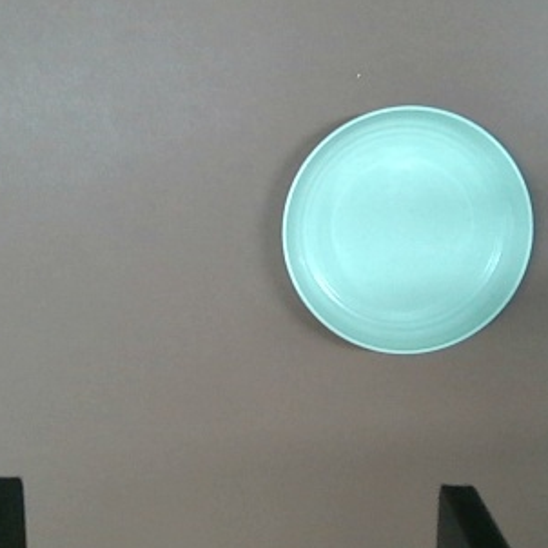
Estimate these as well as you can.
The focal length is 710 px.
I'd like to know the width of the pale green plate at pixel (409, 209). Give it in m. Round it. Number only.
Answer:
0.19
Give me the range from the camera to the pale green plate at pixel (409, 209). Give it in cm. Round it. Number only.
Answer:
53
